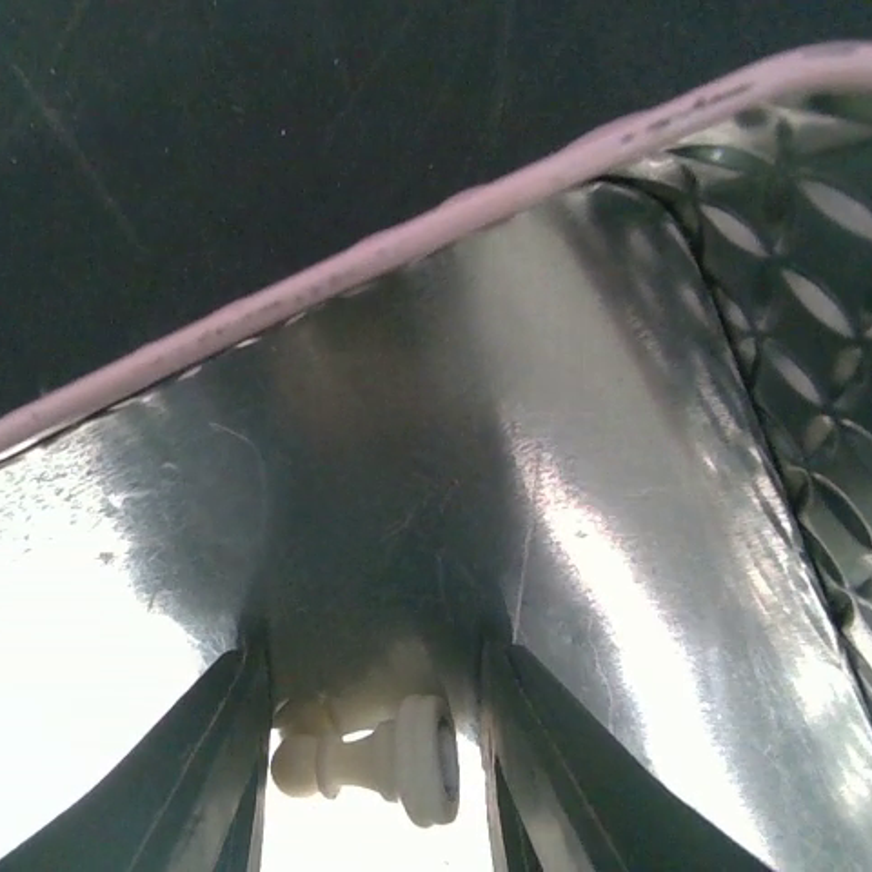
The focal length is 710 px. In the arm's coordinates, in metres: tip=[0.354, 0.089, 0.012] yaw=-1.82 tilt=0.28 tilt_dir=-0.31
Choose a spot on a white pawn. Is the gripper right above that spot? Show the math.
White pawn: pixel (407, 762)
Where the gripper would land: (375, 685)
Offset right in the picture ≈ 0.004 m
Offset up in the picture ≈ -0.006 m
Picture right, in the arm's axes = (cos(yaw), sin(yaw)) = (cos(-1.82), sin(-1.82)) = (-0.247, -0.969)
Picture up, in the arm's axes = (-sin(yaw), cos(yaw)) = (0.969, -0.247)
Move = offset right × picture right + offset up × picture up = 0.004 × (-0.247, -0.969) + (-0.006) × (0.969, -0.247) = (-0.007, -0.002) m
Goal = tip + move = (0.354, 0.089) + (-0.007, -0.002) = (0.347, 0.087) m
Distance to move = √((-0.007)² + (-0.002)²) = 0.007 m
Lined up (within 0.02 m)? 0.007 < 0.02, so yes
